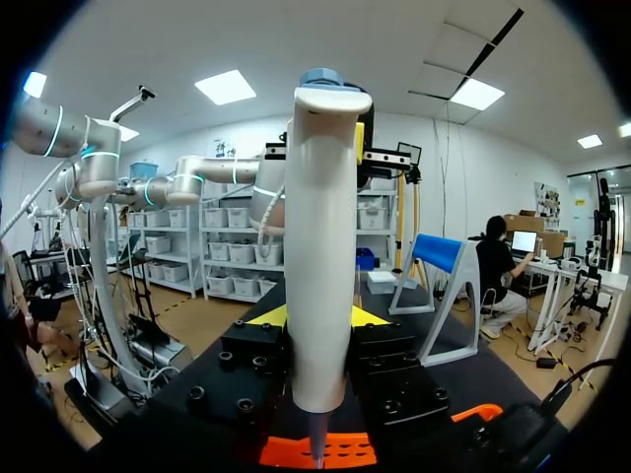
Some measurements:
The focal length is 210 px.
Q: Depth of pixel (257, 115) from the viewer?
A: 2699 mm
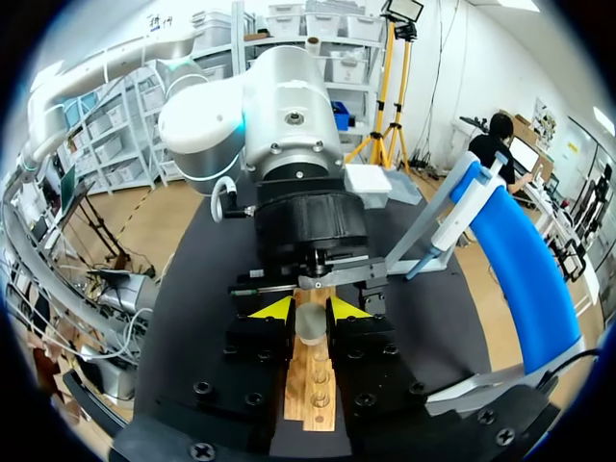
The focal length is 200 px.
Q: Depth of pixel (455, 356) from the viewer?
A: 243 mm
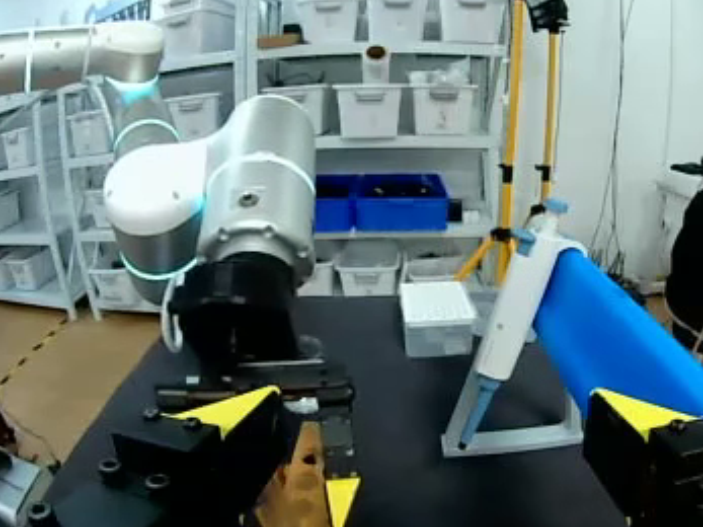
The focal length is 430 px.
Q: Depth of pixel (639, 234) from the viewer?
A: 2351 mm
